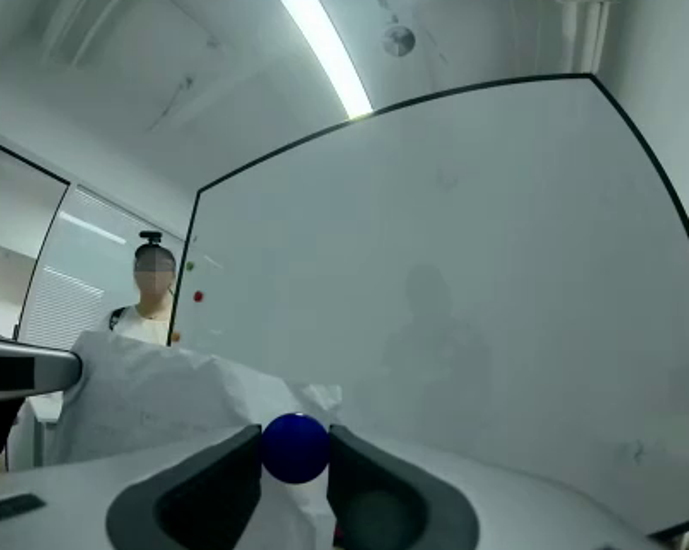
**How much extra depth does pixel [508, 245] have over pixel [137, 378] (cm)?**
About 28.5 cm.

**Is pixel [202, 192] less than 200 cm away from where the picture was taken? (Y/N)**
Y.

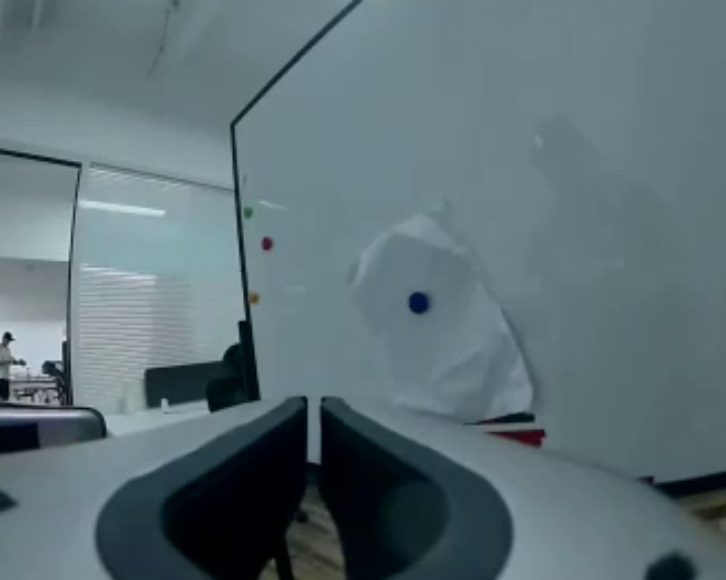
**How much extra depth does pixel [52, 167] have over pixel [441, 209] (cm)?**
About 112.4 cm.

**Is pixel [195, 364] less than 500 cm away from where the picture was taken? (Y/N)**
Y.

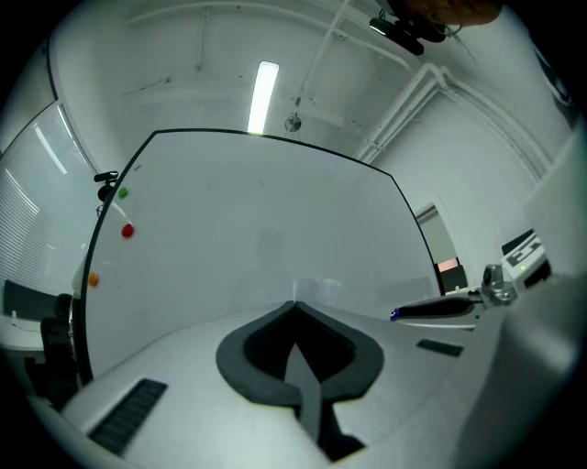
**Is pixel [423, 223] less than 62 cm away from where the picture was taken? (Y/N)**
N.

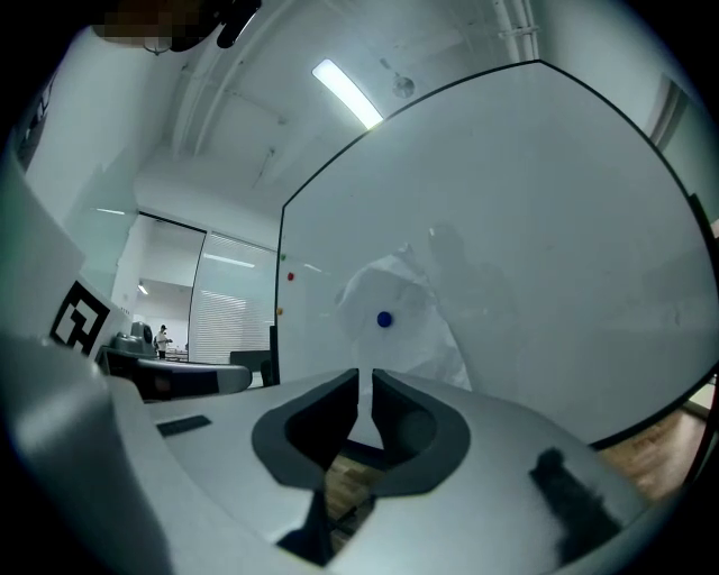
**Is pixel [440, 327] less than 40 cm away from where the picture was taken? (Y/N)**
Y.

